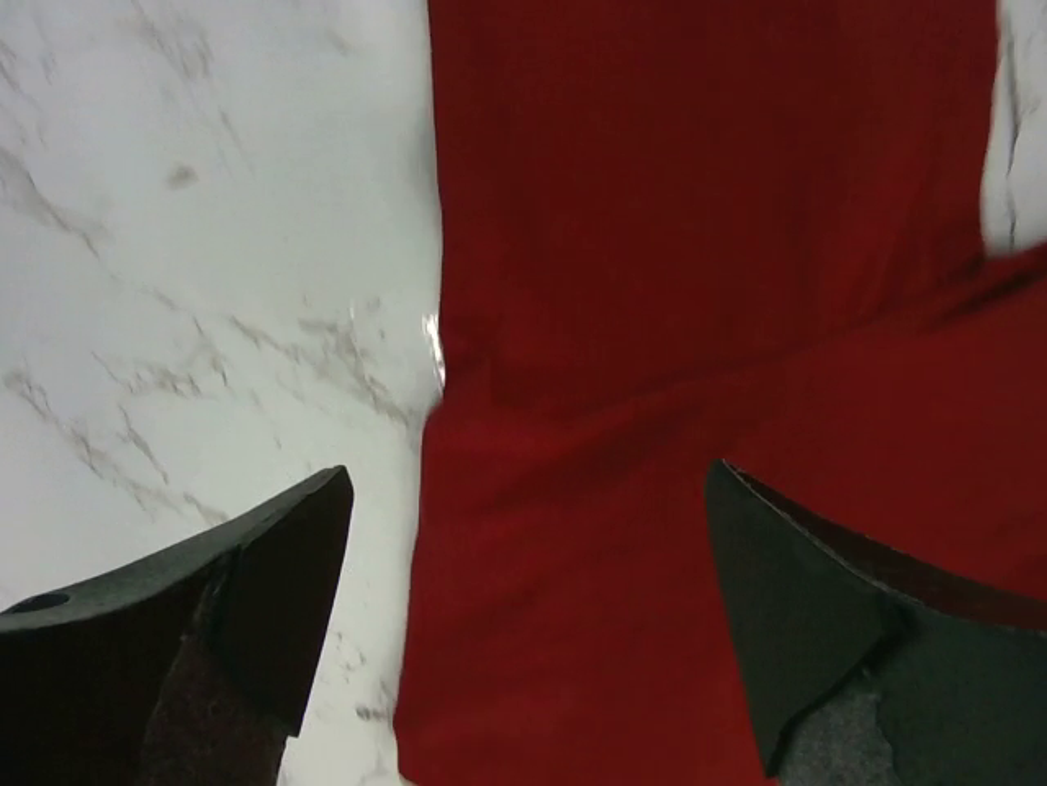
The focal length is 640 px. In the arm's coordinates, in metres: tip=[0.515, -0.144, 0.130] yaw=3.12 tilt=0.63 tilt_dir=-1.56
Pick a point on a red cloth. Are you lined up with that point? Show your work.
Red cloth: pixel (714, 238)
Spot straight below the gripper: (536, 378)
Offset right in the picture ≈ 0.066 m
Offset up in the picture ≈ 0.052 m
Picture right, in the arm's axes = (cos(yaw), sin(yaw)) = (cos(3.12), sin(3.12)) = (-1.000, 0.022)
Picture up, in the arm's axes = (-sin(yaw), cos(yaw)) = (-0.022, -1.000)
Move = offset right × picture right + offset up × picture up = 0.066 × (-1.000, 0.022) + 0.052 × (-0.022, -1.000) = (-0.067, -0.051) m
New position = tip + move = (0.515, -0.144) + (-0.067, -0.051) = (0.448, -0.195) m
Length of the move = √((-0.067)² + (-0.051)²) = 0.084 m
Lined up (within 0.02 m)? 0.084 ≥ 0.02, so no
